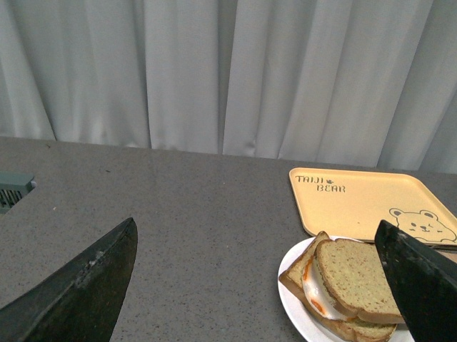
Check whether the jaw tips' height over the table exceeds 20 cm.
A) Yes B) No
A)
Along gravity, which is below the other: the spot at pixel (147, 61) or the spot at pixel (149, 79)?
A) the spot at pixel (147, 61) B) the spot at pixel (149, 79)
B)
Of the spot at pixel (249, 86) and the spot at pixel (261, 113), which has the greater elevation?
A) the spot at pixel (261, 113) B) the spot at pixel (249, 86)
B)
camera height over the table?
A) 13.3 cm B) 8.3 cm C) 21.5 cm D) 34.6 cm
D)
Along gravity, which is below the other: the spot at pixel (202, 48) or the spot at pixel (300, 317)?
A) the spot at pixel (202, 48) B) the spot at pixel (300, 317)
B)
